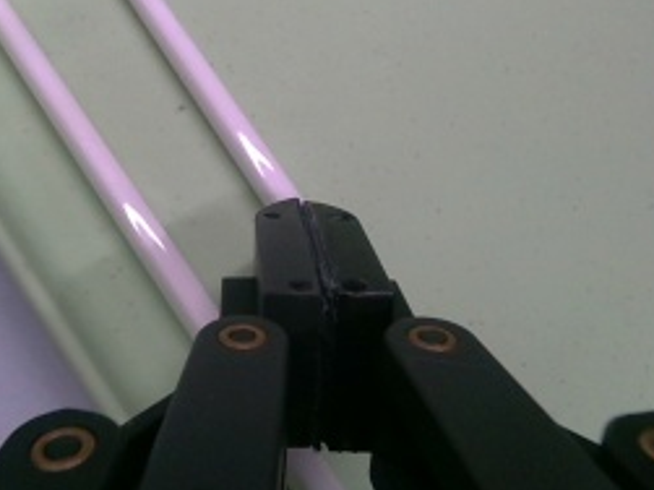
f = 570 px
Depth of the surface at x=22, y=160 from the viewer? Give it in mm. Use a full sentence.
Measured from the camera, the surface at x=22, y=160 is 103mm away.
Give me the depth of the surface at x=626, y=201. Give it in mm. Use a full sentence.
Looking through the camera, the surface at x=626, y=201 is about 156mm away.
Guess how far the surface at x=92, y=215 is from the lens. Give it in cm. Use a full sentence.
The distance between the lens and the surface at x=92, y=215 is 10.5cm.
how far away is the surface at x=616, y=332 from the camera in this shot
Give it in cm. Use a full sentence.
The camera sees the surface at x=616, y=332 at a depth of 14.3cm.
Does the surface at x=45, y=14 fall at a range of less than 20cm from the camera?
Yes
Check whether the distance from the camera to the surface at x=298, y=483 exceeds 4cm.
Yes
